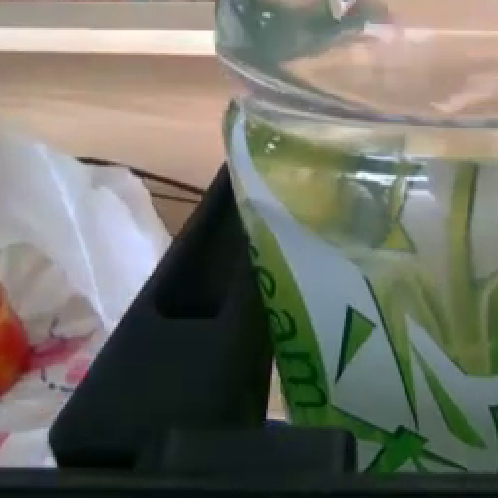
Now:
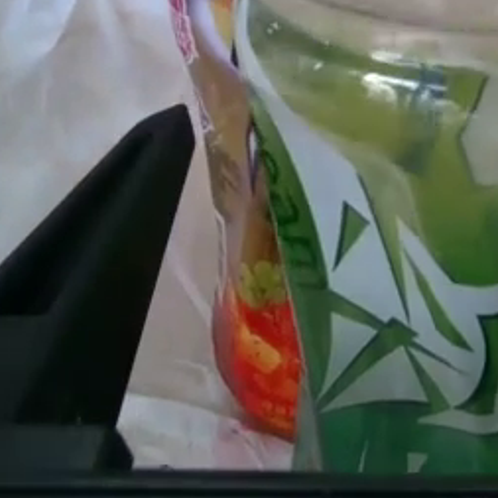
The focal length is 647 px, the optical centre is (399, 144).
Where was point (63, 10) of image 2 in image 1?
out of view
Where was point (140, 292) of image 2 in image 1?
on the gripper
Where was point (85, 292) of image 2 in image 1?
on the gripper
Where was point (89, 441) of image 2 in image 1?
on the gripper
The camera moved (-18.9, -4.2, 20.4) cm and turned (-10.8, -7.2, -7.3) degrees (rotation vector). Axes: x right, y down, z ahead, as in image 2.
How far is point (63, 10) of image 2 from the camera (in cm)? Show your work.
Same point in image 1: out of view, so can't triangulate
Estimated depth ~ 21.0 cm
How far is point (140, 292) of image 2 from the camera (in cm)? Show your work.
Same point in image 1: it moves with the camera, so can't triangulate
Estimated depth ~ 9.6 cm
